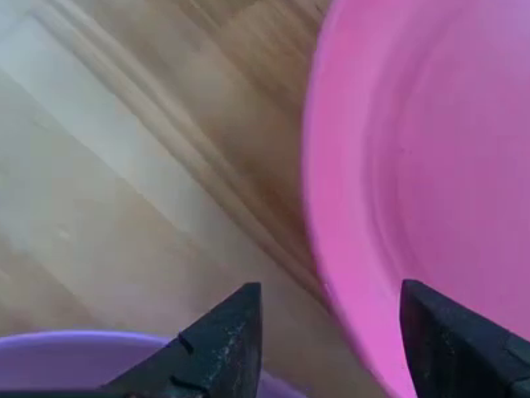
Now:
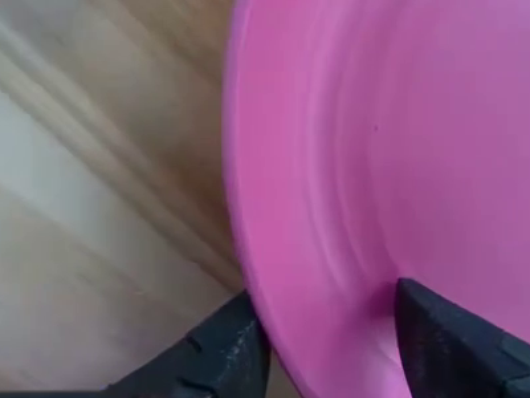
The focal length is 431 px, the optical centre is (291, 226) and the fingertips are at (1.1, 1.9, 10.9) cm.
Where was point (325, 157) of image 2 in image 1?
[366, 171]
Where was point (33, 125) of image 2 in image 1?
[142, 129]
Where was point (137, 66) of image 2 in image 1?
[227, 94]
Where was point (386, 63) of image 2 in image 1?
[413, 102]
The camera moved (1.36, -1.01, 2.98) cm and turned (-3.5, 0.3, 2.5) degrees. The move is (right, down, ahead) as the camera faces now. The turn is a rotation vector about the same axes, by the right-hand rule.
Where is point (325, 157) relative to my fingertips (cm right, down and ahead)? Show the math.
Same point in image 1: (366, 171)
Lens distortion: small
With the camera's turn undone = (366, 171) rotated by (3.5, -0.3, -2.5) degrees = (361, 141)
Shift in x = 361 - 325 = 36 px
Pixels from centre = 361 - 291 = 70 px
Depth = (focal length * move right - pixels from centre * move ahead) / shift = (431 * 1.36 - 70 * 2.98) / 36 = (586.16 - 208.6) / 36 = 377.56 / 36 = 10.5 cm
Right of the camera = (x - centre x) * depth / focal length = (325 - 291) * 10.5 / 431 = 0.8 cm
Down from the camera = (y - centre y) * depth / focal length = (157 - 226) * 10.5 / 431 = -1.7 cm
From the fingertips = (right, down, depth) - fingertips = (0.8, -1.7, 10.5) - (1.1, 1.9, 10.9) = (-0.3, -3.6, -0.4) cm
Between the fingers? no
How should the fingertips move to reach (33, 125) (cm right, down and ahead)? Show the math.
Same point in image 1: (142, 129)
Lens distortion: small
With the camera's turn undone = (142, 129) rotated by (3.5, -0.3, -2.5) degrees = (132, 108)
Shift in x = 132 - 33 = 99 px
Pixels from centre = 132 - 291 = -159 px
Depth = (focal length * move right - pixels from centre * move ahead) / shift = (431 * 1.36 - (-159) * 2.98) / 99 = (586.16 - (-473.82)) / 99 = 1059.98 / 99 = 10.7 cm
Right of the camera = (x - centre x) * depth / focal length = (33 - 291) * 10.7 / 431 = -6.4 cm
Down from the camera = (y - centre y) * depth / focal length = (125 - 226) * 10.7 / 431 = -2.5 cm
From the fingertips = (right, down, depth) - fingertips = (-6.4, -2.5, 10.7) - (1.1, 1.9, 10.9) = (-7.5, -4.4, -0.2) cm
Between the fingers? no
